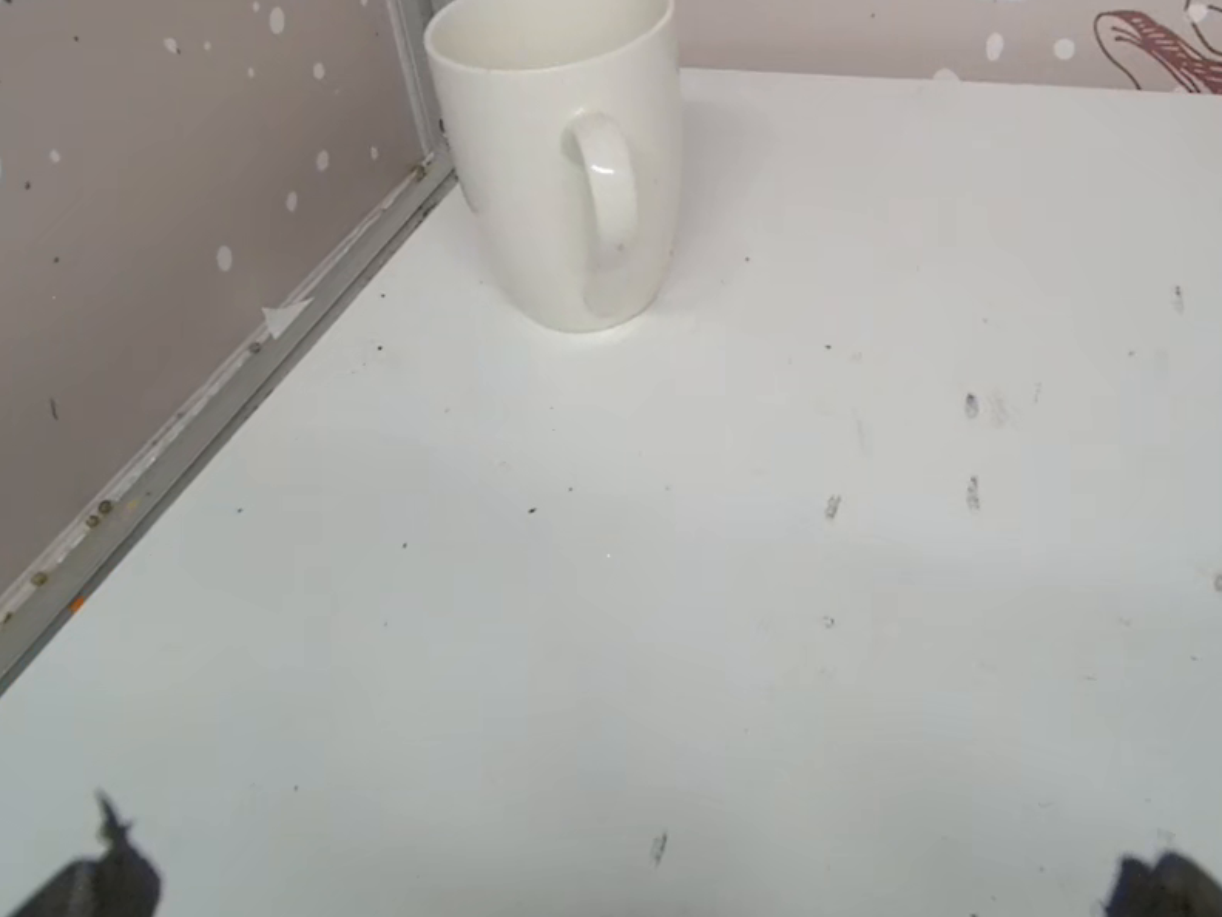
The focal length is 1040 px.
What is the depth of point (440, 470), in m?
0.329
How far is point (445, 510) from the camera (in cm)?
31.6
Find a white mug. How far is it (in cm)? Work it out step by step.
Pixel: (554, 176)
Endpoints: (454, 162), (683, 141)
Size in the image = sqrt((683 - 454)**2 + (162 - 141)**2) = 230 px
Actual size ~ 7.4 cm
Distance from the camera = focal length * actual size / size in the image = 1040 * 7.4 / 230 = 33.5 cm
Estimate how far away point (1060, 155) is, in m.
0.431
